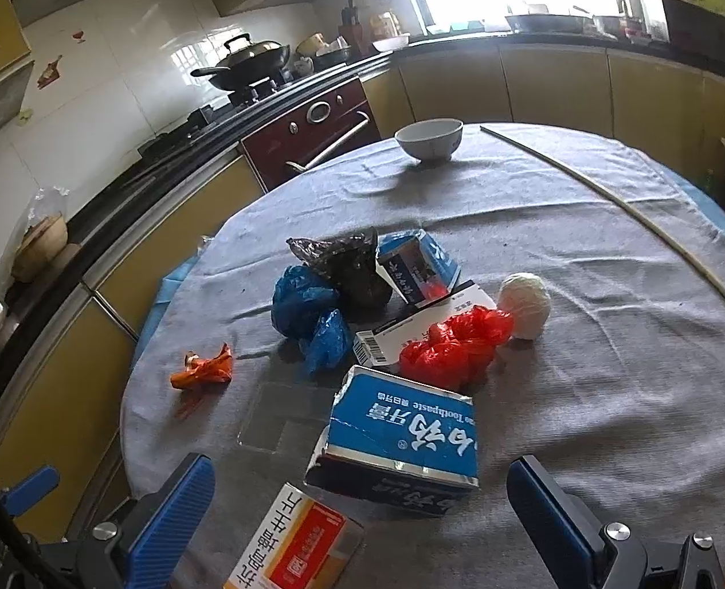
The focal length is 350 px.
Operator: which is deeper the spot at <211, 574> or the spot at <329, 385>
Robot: the spot at <329, 385>
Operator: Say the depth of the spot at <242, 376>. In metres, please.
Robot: 0.331 meters
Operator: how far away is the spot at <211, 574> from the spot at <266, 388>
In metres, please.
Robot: 0.175 meters
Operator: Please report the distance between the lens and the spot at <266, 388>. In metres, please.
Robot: 0.309 meters
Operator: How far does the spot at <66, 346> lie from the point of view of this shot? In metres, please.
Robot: 0.397 meters
